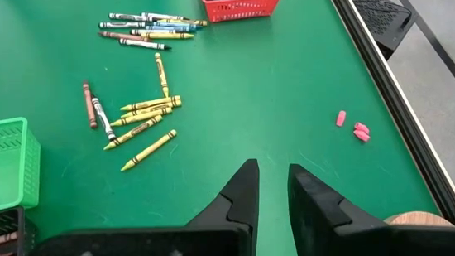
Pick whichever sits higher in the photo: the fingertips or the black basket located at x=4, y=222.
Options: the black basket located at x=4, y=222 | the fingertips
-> the fingertips
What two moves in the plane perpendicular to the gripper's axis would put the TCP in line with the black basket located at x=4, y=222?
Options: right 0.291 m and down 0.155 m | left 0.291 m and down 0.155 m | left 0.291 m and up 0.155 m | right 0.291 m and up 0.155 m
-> left 0.291 m and down 0.155 m
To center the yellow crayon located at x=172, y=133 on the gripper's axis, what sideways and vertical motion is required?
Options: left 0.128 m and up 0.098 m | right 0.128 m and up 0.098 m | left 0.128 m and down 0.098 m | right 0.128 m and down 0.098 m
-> left 0.128 m and down 0.098 m
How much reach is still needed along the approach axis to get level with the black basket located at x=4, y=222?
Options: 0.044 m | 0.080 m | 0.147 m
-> 0.147 m
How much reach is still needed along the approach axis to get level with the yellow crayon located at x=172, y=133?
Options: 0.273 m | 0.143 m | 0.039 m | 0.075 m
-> 0.273 m
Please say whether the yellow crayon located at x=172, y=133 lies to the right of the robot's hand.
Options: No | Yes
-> No
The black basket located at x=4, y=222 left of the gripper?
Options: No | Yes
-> Yes
